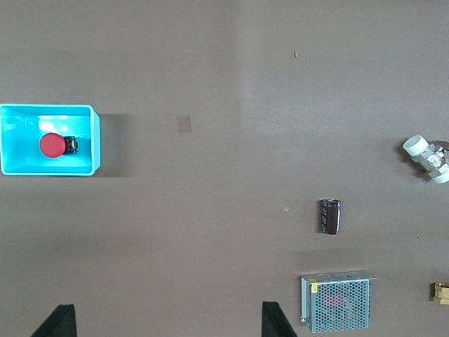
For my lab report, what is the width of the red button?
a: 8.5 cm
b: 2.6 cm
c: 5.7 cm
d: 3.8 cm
d
